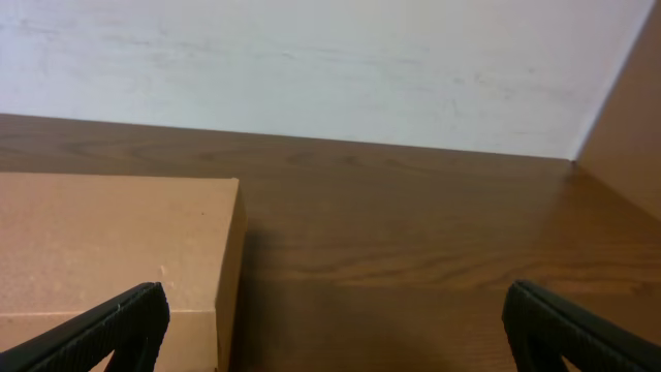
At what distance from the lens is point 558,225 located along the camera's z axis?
1.507 ft

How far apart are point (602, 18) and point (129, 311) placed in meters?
0.747

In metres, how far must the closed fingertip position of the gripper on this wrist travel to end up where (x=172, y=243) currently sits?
0.140

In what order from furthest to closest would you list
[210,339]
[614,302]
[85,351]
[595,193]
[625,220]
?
[595,193] → [625,220] → [614,302] → [210,339] → [85,351]

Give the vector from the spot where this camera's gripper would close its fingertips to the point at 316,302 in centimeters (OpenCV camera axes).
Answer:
(-1.0, 7.1, 20.7)

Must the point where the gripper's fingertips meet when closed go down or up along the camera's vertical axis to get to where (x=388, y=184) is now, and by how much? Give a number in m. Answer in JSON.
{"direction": "up", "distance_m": 0.035}

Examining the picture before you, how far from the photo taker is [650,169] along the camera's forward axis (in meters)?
0.528

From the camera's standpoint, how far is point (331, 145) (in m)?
0.600

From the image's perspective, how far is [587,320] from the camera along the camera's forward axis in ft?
0.223

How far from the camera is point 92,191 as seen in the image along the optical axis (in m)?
0.238

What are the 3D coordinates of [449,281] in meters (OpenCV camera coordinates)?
(0.125, 0.099, 0.342)

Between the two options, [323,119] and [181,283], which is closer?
[181,283]

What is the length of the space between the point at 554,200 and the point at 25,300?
61.7cm

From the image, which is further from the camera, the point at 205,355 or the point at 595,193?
the point at 595,193

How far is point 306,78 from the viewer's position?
56.2 cm

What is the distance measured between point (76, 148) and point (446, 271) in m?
0.535

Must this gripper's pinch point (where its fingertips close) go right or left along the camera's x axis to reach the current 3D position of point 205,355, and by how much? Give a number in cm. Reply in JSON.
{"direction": "left", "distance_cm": 6.4}

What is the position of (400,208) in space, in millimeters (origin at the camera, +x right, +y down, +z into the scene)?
(98, 32, 452)

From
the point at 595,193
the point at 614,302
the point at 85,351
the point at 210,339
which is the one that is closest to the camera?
the point at 85,351

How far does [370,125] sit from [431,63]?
145 millimetres

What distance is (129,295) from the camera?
0.081 metres

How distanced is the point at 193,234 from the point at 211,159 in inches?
12.43

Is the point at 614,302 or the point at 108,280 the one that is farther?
the point at 614,302

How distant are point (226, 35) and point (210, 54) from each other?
0.040 metres

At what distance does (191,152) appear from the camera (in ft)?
1.697

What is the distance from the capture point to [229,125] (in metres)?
0.594

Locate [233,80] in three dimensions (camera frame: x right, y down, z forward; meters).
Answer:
(-0.155, -0.173, 0.554)
